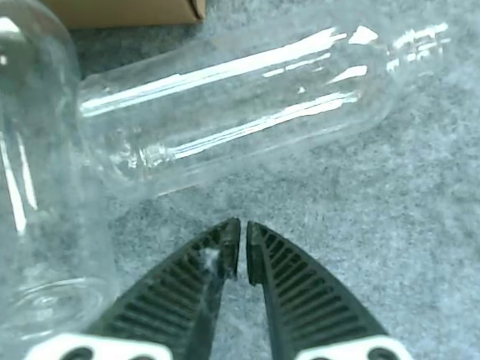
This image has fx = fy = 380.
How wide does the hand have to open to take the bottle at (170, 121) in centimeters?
roughly 4.9cm
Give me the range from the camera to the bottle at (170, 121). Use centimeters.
roughly 14.3cm
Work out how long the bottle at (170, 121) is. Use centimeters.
roughly 14.2cm
